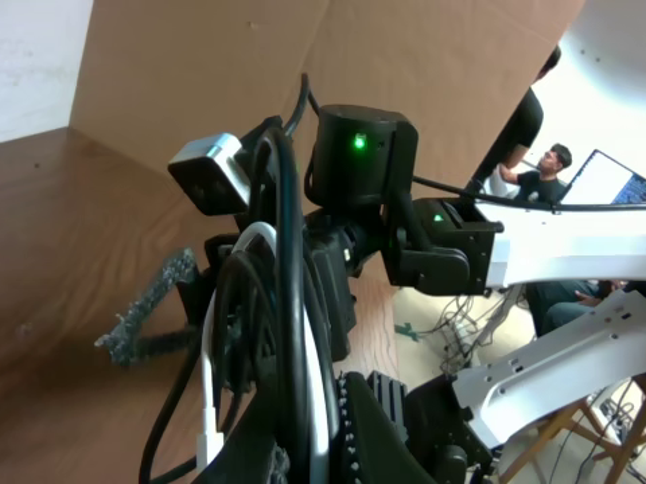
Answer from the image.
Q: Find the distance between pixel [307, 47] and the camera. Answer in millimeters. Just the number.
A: 824
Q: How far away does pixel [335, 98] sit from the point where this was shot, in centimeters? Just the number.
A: 85.9
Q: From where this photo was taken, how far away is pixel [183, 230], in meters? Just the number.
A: 0.807
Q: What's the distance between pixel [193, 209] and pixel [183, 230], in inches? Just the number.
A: 3.9
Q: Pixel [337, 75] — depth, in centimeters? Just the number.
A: 84.0
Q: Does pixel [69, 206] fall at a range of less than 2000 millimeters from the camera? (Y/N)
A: Y
